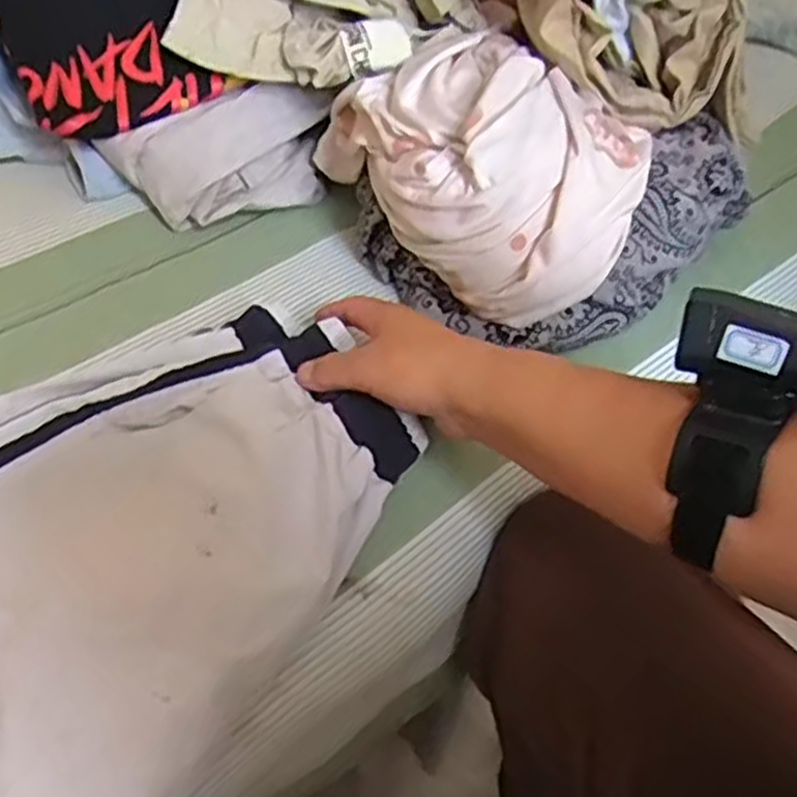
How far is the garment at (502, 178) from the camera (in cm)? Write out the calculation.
Endpoints: (347, 86), (611, 271)
Real size ~ 20.9 cm
Size in pixels = sqrt((611 - 347)**2 + (271 - 86)**2) = 322 px
Focal length ~ 820 px
Distance from the camera = focal length * real size / size in pixels = 820 * 20.9 / 322 = 53.2 cm
